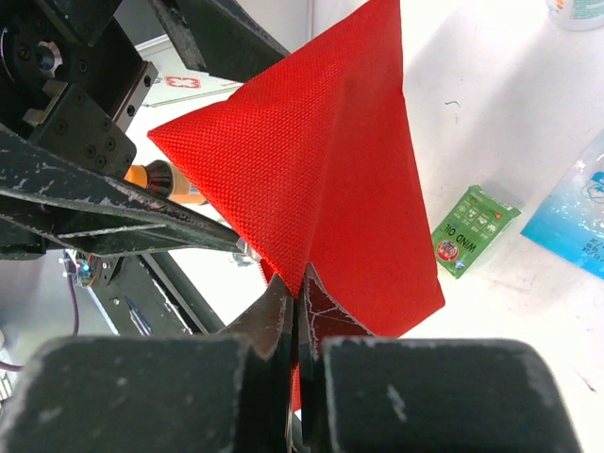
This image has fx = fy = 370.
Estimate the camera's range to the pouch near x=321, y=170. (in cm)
12.2
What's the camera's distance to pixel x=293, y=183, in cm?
11.4
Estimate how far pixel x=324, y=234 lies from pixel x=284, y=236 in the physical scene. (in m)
0.037
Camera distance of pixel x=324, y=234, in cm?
14.5
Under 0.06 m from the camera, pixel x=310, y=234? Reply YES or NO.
NO
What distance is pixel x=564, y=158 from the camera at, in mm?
234
